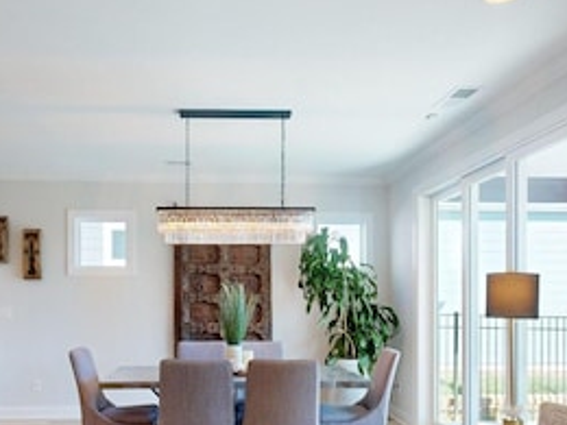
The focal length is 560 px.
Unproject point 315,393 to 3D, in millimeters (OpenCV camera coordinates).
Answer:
(184, 1117, 3310)

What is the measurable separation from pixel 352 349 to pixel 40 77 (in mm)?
3806

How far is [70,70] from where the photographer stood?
335 cm

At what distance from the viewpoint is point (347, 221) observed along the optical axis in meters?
6.26

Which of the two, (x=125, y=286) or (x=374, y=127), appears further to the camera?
(x=125, y=286)

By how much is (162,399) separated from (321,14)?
229 centimetres

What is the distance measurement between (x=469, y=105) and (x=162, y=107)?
2138mm

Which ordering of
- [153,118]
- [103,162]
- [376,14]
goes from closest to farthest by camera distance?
[376,14], [153,118], [103,162]

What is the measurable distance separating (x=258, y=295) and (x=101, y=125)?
8.18 feet

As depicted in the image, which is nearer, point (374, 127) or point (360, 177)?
point (374, 127)

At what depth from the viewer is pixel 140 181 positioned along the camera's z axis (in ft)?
19.6

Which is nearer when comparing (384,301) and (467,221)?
(467,221)

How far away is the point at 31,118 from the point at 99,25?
5.39 feet

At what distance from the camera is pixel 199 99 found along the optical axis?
3865 mm

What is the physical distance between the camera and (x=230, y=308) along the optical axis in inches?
168

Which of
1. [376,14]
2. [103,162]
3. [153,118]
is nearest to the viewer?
[376,14]

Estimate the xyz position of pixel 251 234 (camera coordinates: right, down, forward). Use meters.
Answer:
(-0.27, 0.20, 4.43)

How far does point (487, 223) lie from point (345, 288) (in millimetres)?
1667

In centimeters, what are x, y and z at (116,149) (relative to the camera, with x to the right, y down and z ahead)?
(-149, -53, 495)

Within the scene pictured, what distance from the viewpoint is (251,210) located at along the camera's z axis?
4377mm

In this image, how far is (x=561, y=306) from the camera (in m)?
3.56

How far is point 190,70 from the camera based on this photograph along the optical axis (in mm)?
3413

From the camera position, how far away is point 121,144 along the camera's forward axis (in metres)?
4.82
